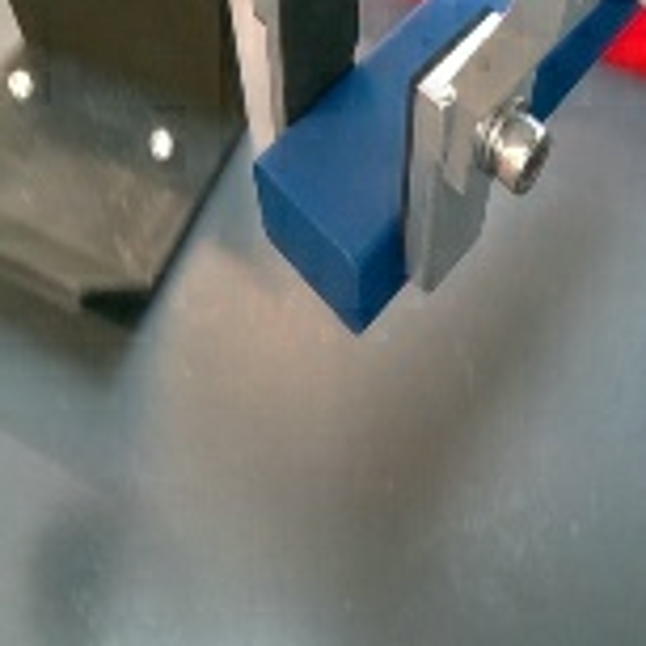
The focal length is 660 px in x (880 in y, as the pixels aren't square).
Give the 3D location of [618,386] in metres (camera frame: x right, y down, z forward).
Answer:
(0.102, 0.016, 0.224)

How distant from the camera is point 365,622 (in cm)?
19.8

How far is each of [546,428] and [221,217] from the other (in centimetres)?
13.9

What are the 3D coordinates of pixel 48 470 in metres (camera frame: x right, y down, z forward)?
(-0.093, 0.038, 0.226)

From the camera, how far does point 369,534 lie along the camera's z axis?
0.209m

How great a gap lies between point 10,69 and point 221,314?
148mm

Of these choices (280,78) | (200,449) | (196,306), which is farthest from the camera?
(196,306)

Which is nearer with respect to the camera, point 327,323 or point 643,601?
point 643,601

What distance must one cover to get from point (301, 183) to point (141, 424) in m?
0.120

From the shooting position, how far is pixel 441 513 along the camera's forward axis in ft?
0.690

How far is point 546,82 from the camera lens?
0.154m

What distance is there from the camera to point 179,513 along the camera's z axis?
217 mm

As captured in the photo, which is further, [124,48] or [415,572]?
[124,48]

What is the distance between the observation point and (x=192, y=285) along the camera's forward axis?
25.5cm

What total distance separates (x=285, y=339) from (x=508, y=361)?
0.263ft

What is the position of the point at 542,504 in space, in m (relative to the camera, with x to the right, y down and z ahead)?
(0.070, 0.044, 0.209)

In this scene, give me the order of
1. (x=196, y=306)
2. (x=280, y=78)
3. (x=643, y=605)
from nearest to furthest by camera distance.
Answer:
(x=280, y=78), (x=643, y=605), (x=196, y=306)

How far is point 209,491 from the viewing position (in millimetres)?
219

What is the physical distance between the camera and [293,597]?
0.203m

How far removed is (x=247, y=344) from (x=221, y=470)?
38 mm

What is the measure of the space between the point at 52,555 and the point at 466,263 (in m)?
0.163

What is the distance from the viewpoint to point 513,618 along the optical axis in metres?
0.195
